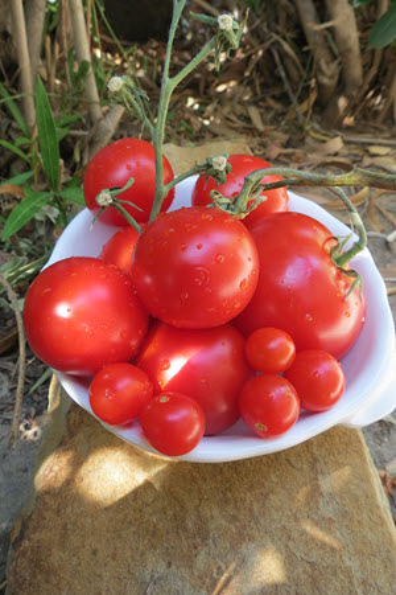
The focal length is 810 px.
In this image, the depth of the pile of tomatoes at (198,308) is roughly 16 in.
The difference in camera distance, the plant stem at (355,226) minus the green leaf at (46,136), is -7 in.
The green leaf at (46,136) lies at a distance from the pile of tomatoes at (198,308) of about 11 in.
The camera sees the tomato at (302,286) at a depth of 17 in.
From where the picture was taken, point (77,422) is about 19 in away.
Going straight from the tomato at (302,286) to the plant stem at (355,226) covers 2 in.
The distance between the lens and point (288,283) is 17 in.
